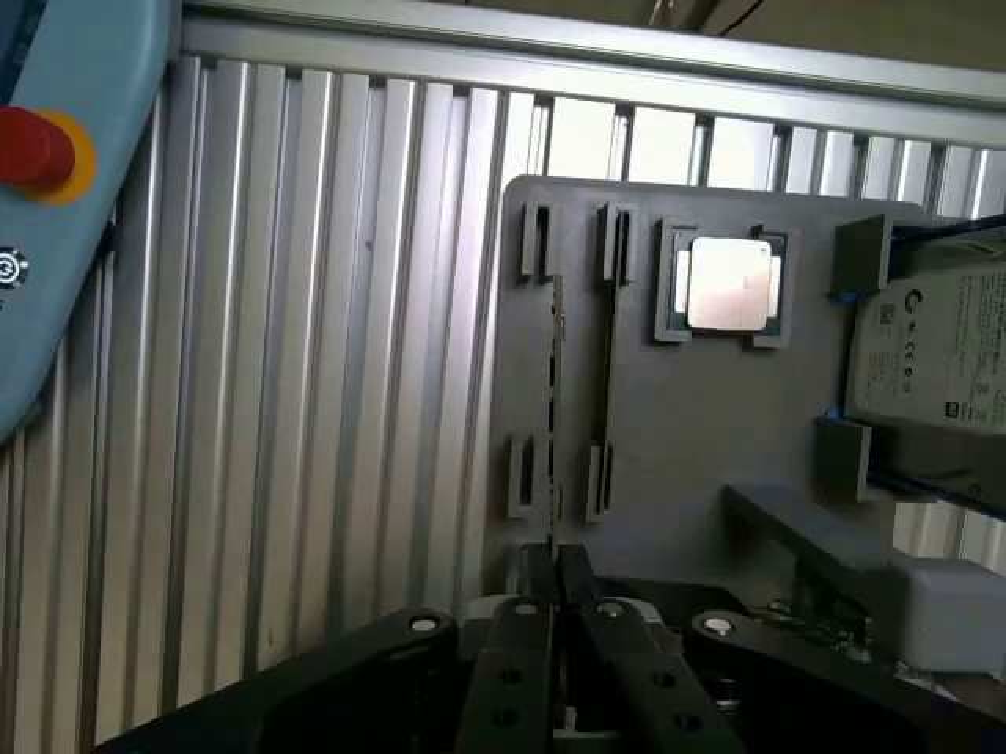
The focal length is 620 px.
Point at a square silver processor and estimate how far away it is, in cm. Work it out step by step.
Location: (725, 275)
Opposite edges: (675, 281), (778, 287)
Size in the image = sqrt((778 - 675)^2 + (287 - 281)^2) = 103 px
True size: about 4.9 cm
Depth = focal length * true size / size in the image = 620 * 4.9 / 103 = 29.5 cm
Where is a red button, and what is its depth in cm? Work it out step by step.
Location: (36, 148)
Opposite edges: (37, 115), (37, 187)
Size in the image = 187 - 115 = 72 px
True size: about 2.6 cm
Depth = focal length * true size / size in the image = 620 * 2.6 / 72 = 22.4 cm
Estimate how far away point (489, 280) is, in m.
0.302
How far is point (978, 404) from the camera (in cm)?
22.0
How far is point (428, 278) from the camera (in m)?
0.301
